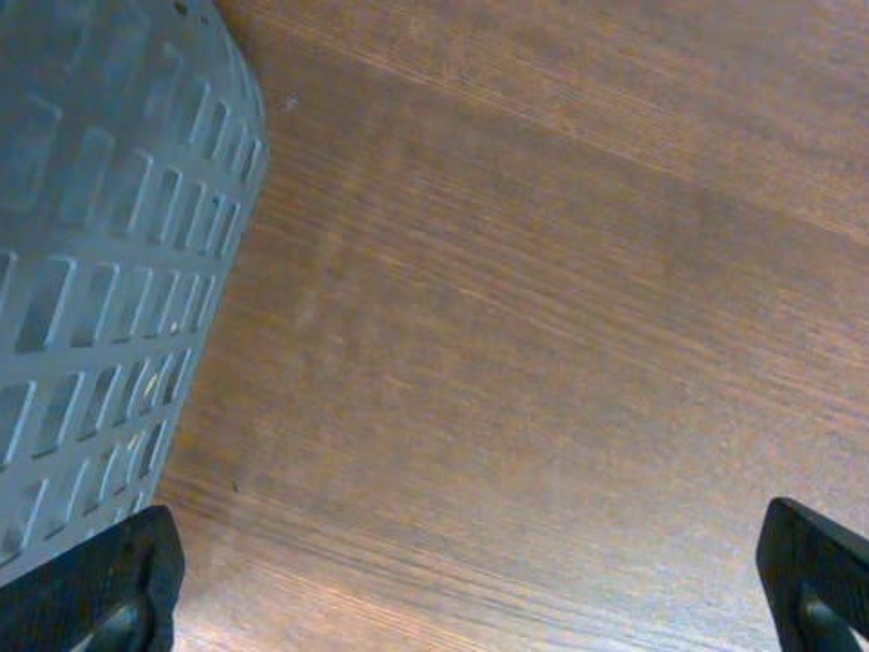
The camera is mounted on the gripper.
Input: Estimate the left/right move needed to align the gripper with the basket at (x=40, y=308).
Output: left: 11.6 centimetres
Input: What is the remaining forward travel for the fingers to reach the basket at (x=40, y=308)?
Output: 7.2 centimetres
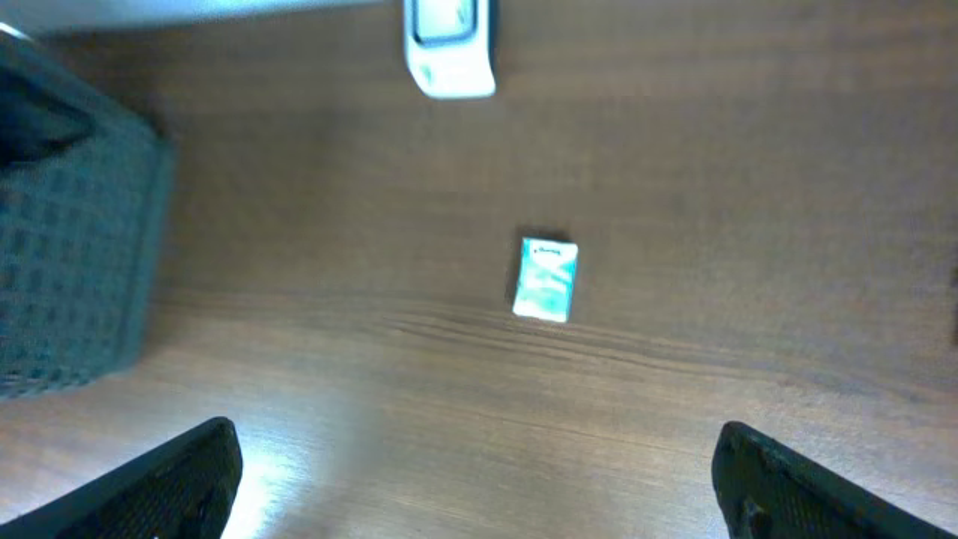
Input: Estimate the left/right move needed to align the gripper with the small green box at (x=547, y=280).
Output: right: 6.7 centimetres
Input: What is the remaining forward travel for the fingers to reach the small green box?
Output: 34.9 centimetres
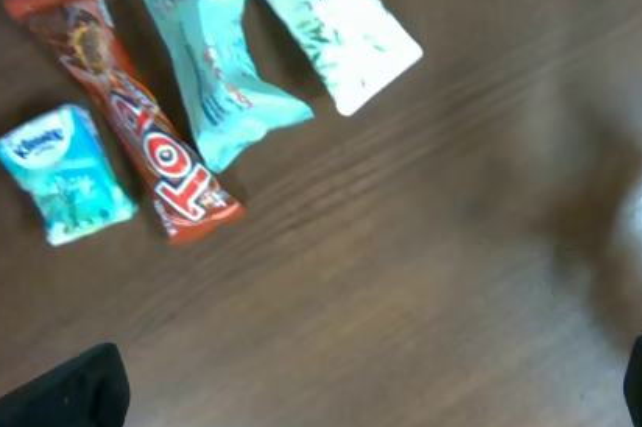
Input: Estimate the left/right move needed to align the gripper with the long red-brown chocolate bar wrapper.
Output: left: 15.2 centimetres
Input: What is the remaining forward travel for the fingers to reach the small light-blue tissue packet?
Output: 20.0 centimetres
